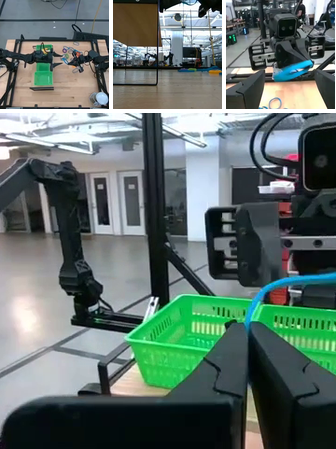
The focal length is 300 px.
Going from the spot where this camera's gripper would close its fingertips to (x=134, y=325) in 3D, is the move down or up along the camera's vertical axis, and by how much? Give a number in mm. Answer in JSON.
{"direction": "down", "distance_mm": 101}

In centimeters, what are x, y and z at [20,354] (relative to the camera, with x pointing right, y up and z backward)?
(-113.0, -57.5, -254.7)

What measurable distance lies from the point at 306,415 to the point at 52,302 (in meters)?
3.869

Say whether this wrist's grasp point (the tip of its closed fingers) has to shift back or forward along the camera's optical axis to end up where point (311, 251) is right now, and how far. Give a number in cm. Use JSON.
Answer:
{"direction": "forward", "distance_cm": 9.3}

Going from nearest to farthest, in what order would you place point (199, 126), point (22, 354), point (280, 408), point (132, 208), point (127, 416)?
point (127, 416) → point (280, 408) → point (22, 354) → point (199, 126) → point (132, 208)

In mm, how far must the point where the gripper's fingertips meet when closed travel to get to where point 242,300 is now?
293

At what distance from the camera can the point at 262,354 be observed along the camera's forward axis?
0.255 ft

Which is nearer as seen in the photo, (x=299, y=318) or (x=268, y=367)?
(x=268, y=367)

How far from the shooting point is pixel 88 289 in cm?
83.1

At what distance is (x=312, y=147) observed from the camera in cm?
19.0

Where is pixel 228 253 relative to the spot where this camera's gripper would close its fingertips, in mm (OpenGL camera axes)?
(19, 40, -121)

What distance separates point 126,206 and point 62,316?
2880 millimetres

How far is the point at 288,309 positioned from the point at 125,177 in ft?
17.972

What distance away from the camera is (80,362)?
7.673 ft

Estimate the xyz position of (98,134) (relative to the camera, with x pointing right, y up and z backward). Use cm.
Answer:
(-112.7, 243.7, -524.0)

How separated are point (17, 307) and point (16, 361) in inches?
51.07

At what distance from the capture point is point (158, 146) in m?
0.649

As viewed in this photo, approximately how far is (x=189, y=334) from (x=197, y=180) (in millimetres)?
5177

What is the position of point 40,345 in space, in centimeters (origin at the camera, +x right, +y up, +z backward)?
(-102.9, -53.6, -266.0)

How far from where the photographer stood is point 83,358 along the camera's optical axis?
2.395 meters

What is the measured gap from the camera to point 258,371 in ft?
0.262

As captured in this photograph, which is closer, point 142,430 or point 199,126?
point 142,430

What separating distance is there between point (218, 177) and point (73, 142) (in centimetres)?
251.4

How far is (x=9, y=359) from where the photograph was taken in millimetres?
2481

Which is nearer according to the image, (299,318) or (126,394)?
(126,394)

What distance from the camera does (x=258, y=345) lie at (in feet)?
0.264

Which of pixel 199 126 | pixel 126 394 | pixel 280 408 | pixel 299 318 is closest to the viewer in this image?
pixel 280 408
